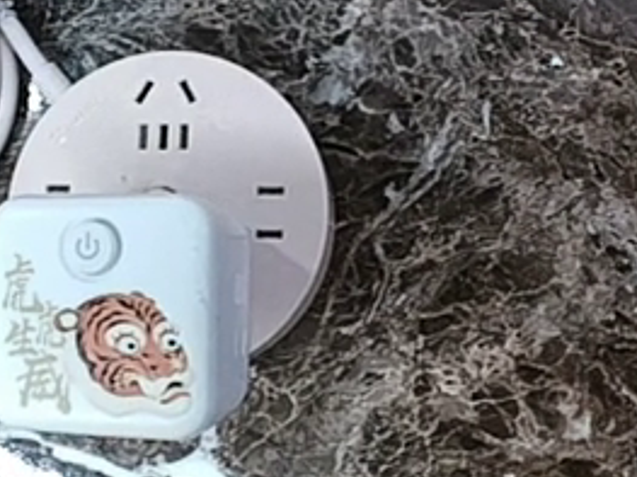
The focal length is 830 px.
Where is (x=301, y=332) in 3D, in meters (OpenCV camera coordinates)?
(-0.005, 0.030, 0.267)

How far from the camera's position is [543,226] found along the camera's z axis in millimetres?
266

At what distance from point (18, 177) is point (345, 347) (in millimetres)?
117

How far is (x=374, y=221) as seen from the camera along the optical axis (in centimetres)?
26.9

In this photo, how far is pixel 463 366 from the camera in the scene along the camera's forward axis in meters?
0.26

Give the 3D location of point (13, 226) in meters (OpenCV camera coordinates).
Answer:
(-0.072, -0.003, 0.186)

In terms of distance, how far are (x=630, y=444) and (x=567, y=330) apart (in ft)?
0.14

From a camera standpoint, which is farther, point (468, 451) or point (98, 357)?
point (468, 451)

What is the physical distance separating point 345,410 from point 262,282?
0.180 ft

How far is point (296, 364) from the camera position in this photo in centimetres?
26.6

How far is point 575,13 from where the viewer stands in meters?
0.27

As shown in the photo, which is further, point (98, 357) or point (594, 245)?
point (594, 245)

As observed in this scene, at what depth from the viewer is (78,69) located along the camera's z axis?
28.1 cm

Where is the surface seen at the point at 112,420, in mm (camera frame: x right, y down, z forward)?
(-46, 41, 181)

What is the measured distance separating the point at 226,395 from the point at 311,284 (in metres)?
0.06

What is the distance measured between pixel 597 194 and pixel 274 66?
0.12 meters

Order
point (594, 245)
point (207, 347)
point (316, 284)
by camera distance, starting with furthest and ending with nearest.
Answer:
point (594, 245)
point (316, 284)
point (207, 347)

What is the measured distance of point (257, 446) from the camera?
0.868ft

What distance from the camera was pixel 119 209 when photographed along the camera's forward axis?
0.18m

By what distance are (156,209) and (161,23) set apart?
119 mm

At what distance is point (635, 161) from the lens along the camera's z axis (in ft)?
0.87

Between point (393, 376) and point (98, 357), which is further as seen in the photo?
point (393, 376)

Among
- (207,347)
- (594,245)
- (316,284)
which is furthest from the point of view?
(594,245)
